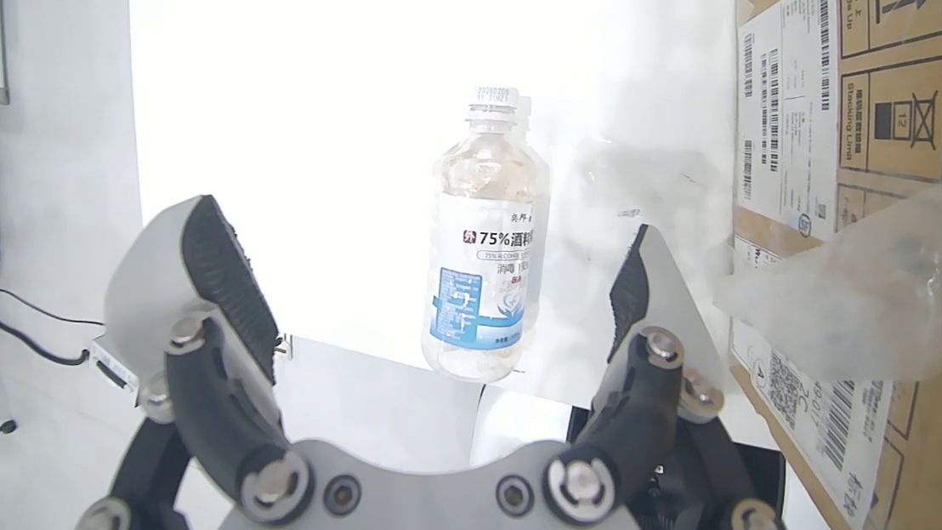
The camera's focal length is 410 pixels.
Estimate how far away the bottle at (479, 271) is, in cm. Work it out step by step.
Real span ≈ 17.8 cm
Edges: (471, 380), (493, 87)
Span in pixels = √((493 - 471)² + (380 - 87)²) = 294 px
Distance from the camera = focal length · real span / span in pixels = 410 · 17.8 / 294 = 24.8 cm
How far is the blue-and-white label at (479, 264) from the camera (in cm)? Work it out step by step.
Real span ≈ 8.8 cm
Edges: (471, 348), (486, 200)
Span in pixels = √((486 - 471)² + (348 - 200)²) = 149 px
Distance from the camera = focal length · real span / span in pixels = 410 · 8.8 / 149 = 24.2 cm
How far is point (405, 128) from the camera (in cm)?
29.7
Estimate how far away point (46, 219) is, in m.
1.336
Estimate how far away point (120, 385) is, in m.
1.261
